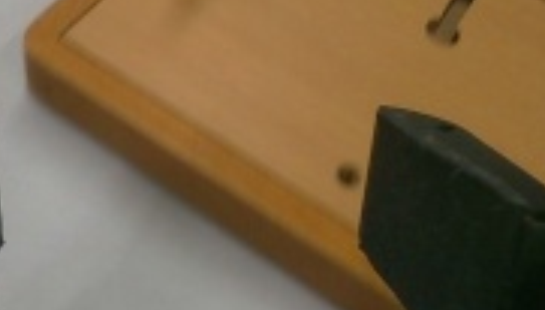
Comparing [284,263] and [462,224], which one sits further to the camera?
[284,263]

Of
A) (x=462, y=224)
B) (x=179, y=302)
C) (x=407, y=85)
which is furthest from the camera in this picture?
(x=407, y=85)

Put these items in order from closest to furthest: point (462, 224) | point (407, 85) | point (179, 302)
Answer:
point (462, 224) < point (179, 302) < point (407, 85)

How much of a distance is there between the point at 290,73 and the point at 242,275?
52mm

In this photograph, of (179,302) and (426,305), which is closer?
(426,305)

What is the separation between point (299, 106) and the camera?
0.165 metres

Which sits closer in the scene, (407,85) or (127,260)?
(127,260)

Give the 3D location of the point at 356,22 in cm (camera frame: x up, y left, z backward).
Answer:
(3.6, -2.1, -18.5)

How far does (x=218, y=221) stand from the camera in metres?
0.162

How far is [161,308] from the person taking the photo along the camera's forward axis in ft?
0.499

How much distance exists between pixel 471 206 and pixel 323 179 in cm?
6.8

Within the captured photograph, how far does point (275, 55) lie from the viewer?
17.1 cm

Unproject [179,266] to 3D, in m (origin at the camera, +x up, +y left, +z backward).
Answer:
(-0.027, 0.023, -0.159)

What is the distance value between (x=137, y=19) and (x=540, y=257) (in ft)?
0.386

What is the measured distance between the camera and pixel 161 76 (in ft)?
0.522

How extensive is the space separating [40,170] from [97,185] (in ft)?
0.051

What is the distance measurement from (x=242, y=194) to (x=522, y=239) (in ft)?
0.252

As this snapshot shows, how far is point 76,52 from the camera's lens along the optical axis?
15.9 cm

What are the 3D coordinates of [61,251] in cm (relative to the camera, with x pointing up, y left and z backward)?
(-2.4, 5.1, -15.3)

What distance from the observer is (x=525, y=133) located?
178 mm

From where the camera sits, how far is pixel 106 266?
15.4 centimetres

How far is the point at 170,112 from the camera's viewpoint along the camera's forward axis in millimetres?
154

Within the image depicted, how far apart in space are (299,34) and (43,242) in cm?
8.5
